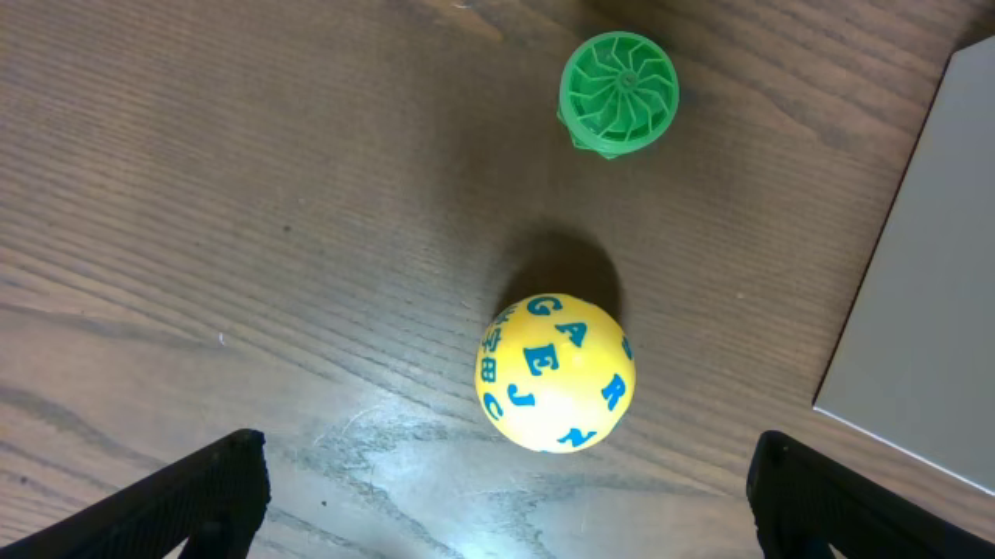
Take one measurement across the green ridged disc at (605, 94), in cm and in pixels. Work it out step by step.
True size ≈ 5.2 cm
Edges: (558, 94), (678, 94)
Size in pixels = 678 - 558 = 120 px
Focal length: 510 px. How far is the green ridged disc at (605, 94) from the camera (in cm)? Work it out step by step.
Depth = focal length · true size / size in pixels = 510 · 5.2 / 120 = 22.1 cm
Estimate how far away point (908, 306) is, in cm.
21.6
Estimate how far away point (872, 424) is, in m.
0.211
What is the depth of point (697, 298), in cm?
24.7
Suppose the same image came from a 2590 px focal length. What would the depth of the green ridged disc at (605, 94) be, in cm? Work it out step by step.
Depth = focal length · true size / size in pixels = 2590 · 5.2 / 120 = 112.2 cm
